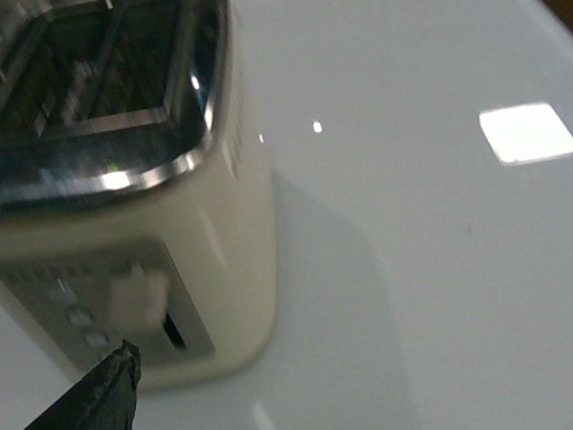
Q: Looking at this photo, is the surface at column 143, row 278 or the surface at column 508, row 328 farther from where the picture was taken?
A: surface at column 508, row 328
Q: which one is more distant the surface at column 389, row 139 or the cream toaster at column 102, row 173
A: surface at column 389, row 139
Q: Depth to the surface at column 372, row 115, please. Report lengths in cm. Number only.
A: 56.8
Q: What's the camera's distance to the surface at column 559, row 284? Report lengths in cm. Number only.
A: 39.8
